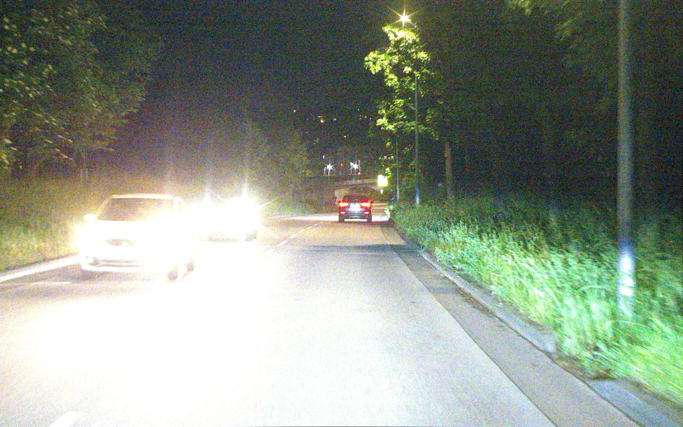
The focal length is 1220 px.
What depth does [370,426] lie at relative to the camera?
8.07 meters

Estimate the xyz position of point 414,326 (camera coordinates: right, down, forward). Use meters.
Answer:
(0.87, 1.35, 14.13)

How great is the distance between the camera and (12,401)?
8.83 meters

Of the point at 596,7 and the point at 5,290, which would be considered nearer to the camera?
the point at 596,7

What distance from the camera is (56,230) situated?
83.3ft

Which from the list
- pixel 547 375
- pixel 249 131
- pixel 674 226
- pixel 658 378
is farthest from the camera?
pixel 249 131

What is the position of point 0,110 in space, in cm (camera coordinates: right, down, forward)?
(-742, -214, 2672)

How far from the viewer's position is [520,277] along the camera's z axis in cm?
1551

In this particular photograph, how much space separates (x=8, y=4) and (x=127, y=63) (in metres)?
6.32

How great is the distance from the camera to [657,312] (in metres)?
11.2

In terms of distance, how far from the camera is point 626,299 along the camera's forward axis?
1210 centimetres

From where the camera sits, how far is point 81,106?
30506mm

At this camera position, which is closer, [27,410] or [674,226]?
[27,410]

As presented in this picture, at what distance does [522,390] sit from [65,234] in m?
17.5

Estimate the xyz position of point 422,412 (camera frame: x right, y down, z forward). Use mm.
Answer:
(586, 1423, 8595)

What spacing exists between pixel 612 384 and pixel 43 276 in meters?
14.0

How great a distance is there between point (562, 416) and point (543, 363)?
8.56ft

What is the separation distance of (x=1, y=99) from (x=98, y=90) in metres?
3.73

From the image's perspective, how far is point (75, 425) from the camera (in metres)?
7.99

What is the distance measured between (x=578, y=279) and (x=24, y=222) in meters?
16.8

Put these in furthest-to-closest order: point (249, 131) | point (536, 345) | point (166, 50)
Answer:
point (249, 131) > point (166, 50) > point (536, 345)

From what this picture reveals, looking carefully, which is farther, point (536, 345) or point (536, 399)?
point (536, 345)

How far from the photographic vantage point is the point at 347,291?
19000 millimetres
